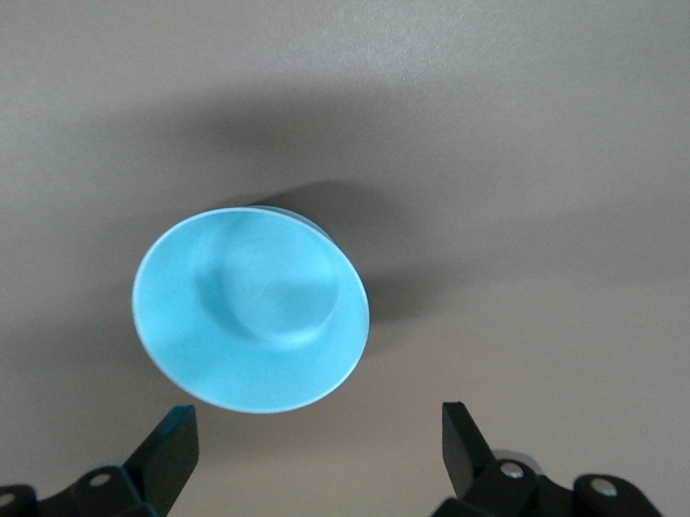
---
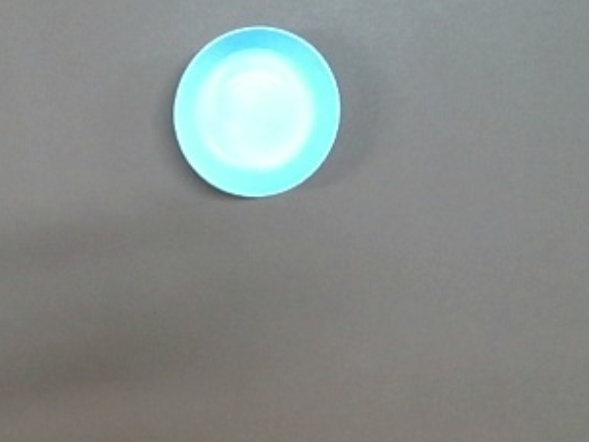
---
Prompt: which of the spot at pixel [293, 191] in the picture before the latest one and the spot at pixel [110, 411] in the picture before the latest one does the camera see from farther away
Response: spot at pixel [110, 411] in the picture before the latest one

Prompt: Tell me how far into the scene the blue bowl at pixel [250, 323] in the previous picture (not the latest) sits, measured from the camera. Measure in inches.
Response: 10.4

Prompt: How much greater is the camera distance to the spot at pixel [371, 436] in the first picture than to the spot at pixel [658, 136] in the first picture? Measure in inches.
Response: 3.2

